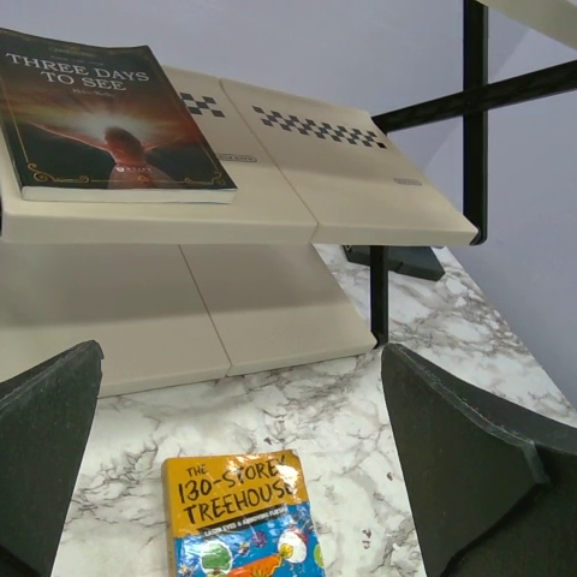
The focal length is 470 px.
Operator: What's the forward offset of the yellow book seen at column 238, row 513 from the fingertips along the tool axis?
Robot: Around 0.036 m to go.
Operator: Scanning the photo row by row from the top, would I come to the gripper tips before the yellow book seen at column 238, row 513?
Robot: Yes.
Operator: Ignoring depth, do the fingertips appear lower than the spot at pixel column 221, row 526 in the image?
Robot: No.
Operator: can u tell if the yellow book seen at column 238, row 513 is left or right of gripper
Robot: The yellow book seen at column 238, row 513? left.
